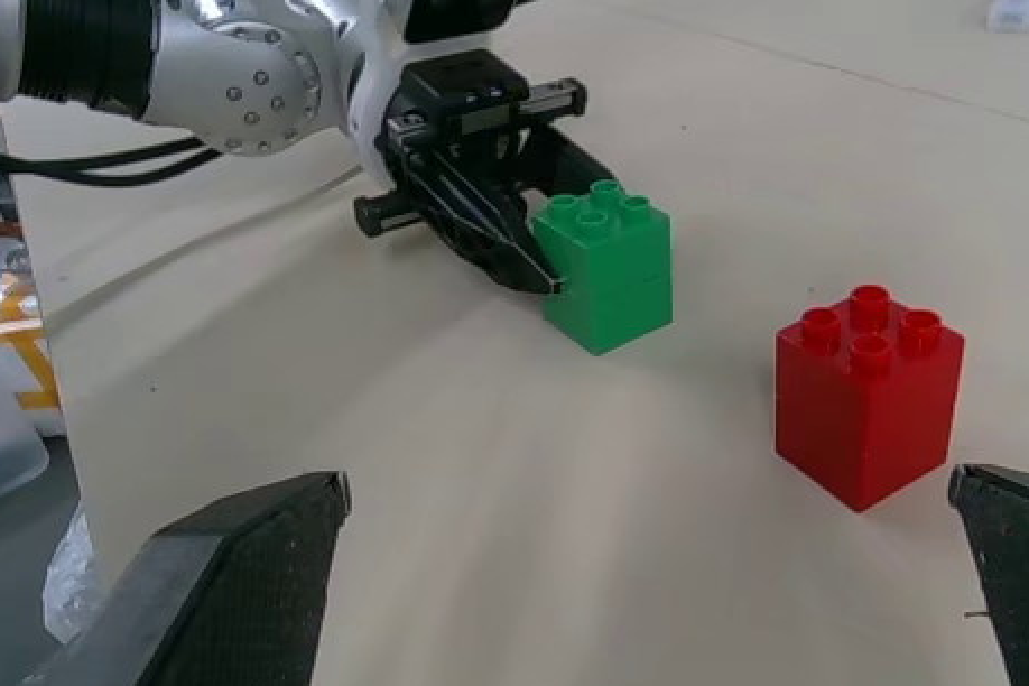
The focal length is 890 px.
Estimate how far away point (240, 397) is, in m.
0.286
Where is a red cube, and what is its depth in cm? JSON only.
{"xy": [866, 391], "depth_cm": 19.5}
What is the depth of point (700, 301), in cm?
30.3
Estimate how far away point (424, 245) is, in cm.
35.9
